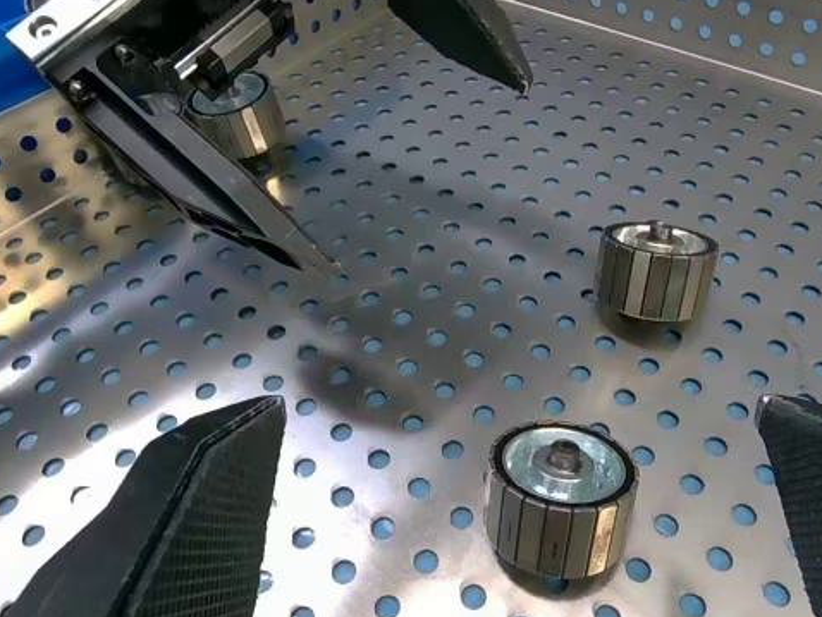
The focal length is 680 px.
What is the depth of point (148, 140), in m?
0.156
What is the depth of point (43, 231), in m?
0.269
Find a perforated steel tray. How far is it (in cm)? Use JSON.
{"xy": [78, 322], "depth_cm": 23.5}
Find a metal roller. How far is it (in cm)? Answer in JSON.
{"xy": [654, 270], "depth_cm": 19.8}
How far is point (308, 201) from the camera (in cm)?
27.1
